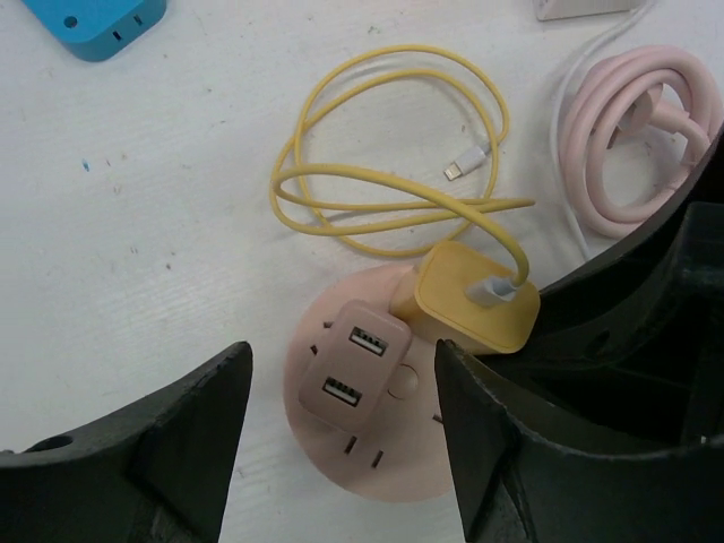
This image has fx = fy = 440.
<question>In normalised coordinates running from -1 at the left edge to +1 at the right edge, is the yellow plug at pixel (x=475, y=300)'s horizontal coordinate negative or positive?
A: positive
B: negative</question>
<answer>A</answer>
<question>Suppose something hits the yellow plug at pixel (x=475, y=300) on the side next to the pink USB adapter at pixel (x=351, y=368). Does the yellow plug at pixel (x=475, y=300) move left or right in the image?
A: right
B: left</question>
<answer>A</answer>
